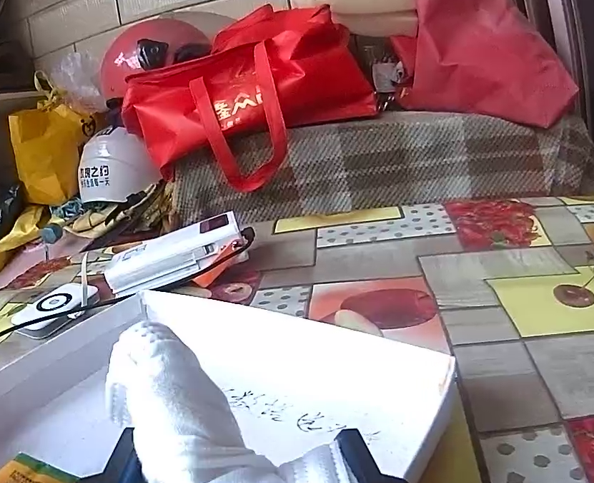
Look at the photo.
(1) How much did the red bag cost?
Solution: The photo can't show what the red bag cost.
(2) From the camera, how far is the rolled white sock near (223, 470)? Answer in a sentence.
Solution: I'd estimate 8.8 cm.
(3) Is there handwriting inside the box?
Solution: Yes, there is.
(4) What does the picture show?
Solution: A white cloth item is at the gripper over an open white box on a patterned tabletop, with red bags, helmets and a plaid-covered seat behind.
